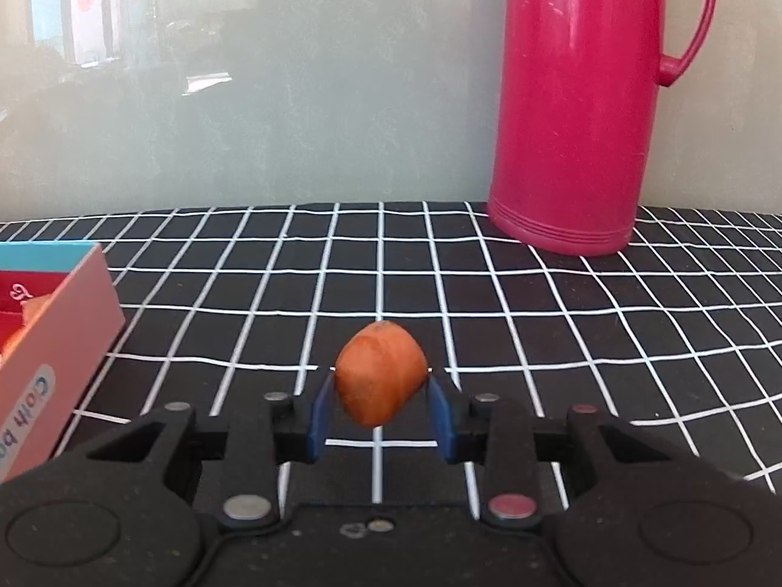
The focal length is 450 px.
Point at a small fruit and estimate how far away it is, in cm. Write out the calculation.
Position in the image: (380, 369)
Opposite edges: (348, 343), (406, 401)
Apparent size = sqrt((406 - 348)^2 + (401 - 343)^2) = 82 px
Actual size: about 2.4 cm
Depth = focal length * actual size / apparent size = 450 * 2.4 / 82 = 13.2 cm
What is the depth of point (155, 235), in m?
0.35
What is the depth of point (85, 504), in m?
0.05
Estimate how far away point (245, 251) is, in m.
0.33
